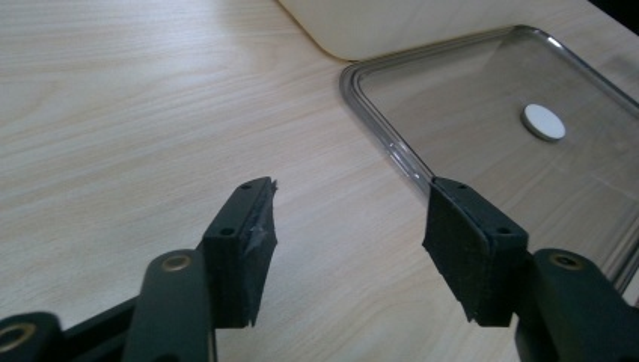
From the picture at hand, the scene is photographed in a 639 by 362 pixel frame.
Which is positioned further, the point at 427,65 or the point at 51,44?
the point at 427,65

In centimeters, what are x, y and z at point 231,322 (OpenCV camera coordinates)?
(-2.0, 3.2, 7.4)

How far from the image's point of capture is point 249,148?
6.81 inches

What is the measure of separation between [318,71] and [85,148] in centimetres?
14.3

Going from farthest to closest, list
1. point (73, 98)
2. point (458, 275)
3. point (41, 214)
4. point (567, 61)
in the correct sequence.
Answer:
point (567, 61)
point (73, 98)
point (41, 214)
point (458, 275)

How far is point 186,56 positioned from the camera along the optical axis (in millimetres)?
196

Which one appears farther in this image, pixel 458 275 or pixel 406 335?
pixel 406 335

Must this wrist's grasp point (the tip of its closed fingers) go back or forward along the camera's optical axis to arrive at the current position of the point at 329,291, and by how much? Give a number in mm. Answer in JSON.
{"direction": "forward", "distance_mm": 30}

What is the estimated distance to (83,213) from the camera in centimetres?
13.4

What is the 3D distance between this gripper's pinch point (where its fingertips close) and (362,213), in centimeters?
5.9

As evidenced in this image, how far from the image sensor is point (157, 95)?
0.175m

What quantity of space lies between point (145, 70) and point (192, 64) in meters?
0.026

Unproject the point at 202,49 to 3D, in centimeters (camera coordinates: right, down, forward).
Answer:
(-7.3, -8.3, 20.3)

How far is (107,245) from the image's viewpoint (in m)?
0.130

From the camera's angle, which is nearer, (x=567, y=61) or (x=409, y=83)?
(x=409, y=83)

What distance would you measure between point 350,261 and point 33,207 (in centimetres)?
13.4

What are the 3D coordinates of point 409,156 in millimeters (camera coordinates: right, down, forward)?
(55, -16, 202)

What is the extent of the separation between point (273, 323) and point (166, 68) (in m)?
0.151

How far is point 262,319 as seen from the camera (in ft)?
0.430

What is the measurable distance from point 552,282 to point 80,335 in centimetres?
8.7

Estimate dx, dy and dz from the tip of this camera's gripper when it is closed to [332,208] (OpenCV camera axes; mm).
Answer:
(-3, 7, 54)

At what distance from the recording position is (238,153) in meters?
0.170

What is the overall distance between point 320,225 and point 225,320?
8.9 cm

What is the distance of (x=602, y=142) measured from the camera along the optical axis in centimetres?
27.7

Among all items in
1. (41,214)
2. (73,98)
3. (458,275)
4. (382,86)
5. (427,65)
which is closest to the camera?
(458,275)

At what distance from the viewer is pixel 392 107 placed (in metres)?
0.223

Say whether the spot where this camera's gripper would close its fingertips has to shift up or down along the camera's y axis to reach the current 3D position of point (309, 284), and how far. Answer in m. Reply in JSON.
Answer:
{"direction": "down", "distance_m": 0.038}
